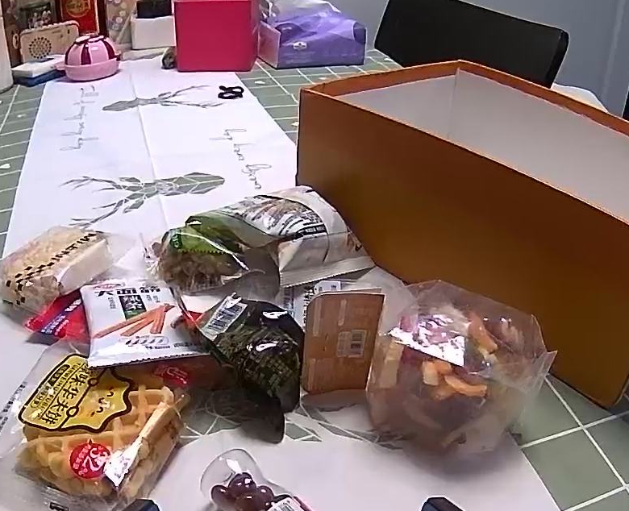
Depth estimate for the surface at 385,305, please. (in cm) 41.2 cm
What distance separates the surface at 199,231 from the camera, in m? 0.423 m
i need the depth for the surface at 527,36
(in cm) 84.2 cm
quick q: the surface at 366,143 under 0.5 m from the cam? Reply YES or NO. YES
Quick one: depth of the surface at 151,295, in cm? 37.3 cm
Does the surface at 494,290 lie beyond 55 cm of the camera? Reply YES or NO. NO
